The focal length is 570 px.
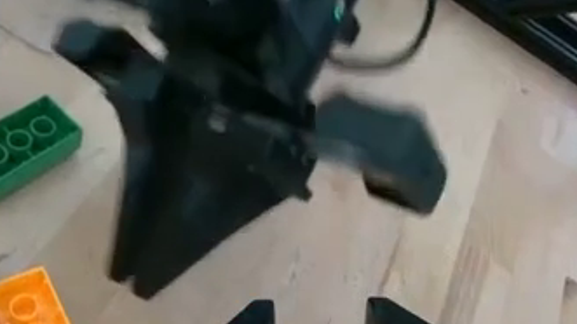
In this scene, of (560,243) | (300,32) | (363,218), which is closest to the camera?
(300,32)

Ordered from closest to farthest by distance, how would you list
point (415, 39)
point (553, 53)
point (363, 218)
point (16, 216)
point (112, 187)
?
point (16, 216) → point (112, 187) → point (363, 218) → point (415, 39) → point (553, 53)

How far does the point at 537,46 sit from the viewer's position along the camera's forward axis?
0.606 metres

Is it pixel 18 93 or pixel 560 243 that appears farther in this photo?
pixel 560 243

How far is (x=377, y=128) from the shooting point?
17.0 centimetres

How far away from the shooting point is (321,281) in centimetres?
35.9

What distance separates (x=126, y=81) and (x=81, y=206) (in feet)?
0.417

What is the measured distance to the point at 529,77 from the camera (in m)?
0.586

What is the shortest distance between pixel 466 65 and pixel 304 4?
0.389 m

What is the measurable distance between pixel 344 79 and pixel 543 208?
0.201 meters

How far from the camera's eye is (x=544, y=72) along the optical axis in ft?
1.980

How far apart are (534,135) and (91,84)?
1.291 feet

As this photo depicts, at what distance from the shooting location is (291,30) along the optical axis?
0.201 metres

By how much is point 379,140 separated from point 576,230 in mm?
389

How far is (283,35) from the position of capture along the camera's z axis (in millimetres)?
199

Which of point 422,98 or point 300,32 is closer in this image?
point 300,32

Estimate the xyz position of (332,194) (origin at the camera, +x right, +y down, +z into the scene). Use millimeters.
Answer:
(30, 23, 402)

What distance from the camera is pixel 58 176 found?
0.328 m

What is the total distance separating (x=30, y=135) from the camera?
1.045 feet

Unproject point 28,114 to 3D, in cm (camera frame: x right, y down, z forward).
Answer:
(-15.1, -2.8, 32.5)

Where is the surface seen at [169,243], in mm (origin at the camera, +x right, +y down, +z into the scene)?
(-45, 30, 208)

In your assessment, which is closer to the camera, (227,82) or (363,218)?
(227,82)

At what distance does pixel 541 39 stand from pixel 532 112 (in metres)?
0.094
